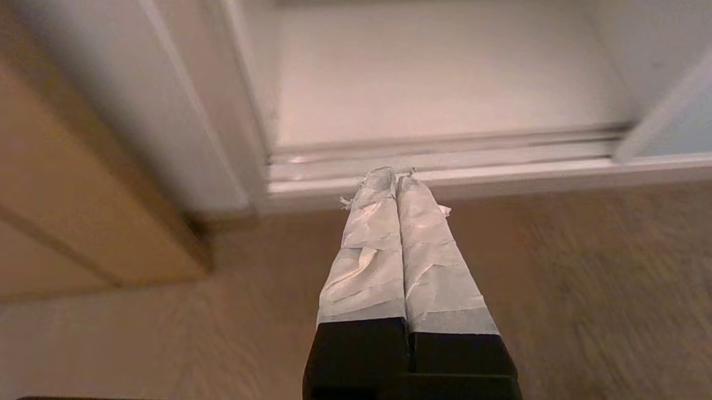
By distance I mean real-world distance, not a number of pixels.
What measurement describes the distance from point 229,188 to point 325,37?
443mm

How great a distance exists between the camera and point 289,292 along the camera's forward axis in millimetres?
691

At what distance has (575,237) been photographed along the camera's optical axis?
2.534ft

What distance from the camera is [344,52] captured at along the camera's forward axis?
2.901 feet

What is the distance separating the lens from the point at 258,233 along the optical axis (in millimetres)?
743

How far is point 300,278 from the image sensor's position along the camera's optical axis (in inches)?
27.78

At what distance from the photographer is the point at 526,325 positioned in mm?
687

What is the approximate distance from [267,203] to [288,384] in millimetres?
311

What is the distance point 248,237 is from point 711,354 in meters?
0.815

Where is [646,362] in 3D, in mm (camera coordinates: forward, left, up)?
(664, -479, -268)

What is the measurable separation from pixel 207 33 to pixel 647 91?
804 mm

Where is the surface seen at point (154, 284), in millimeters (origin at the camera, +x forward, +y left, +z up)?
(670, 335, -141)

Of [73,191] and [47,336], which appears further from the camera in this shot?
[47,336]

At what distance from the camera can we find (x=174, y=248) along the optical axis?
0.567 metres

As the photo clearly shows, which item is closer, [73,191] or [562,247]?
[73,191]

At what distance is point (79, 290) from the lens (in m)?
0.647
